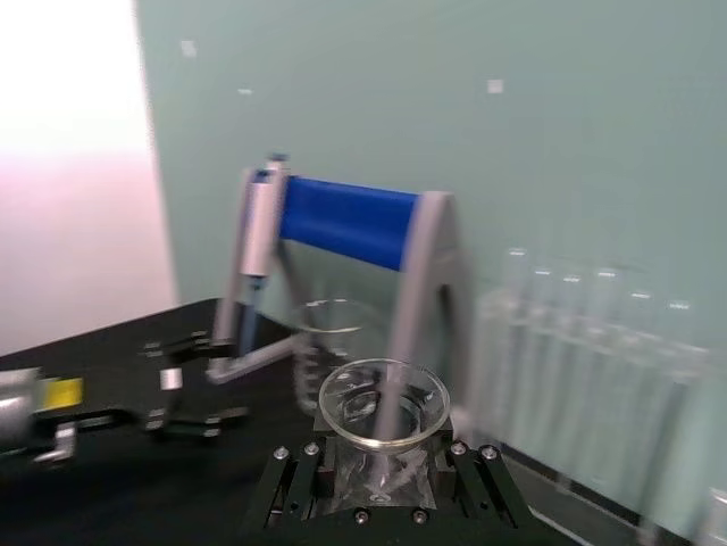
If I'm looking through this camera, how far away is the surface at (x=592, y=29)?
roughly 337 mm
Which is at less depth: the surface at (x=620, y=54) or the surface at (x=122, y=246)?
the surface at (x=620, y=54)
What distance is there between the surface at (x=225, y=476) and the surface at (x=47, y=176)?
roughly 763 mm
